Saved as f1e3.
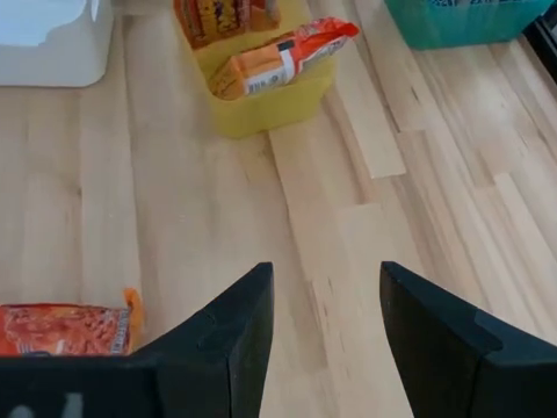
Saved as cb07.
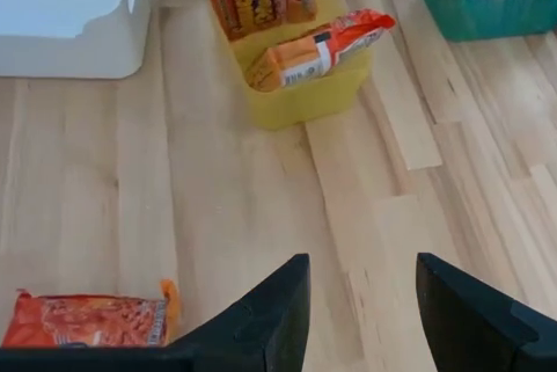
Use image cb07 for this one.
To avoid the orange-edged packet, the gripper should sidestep right.
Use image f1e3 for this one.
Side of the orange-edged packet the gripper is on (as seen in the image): right
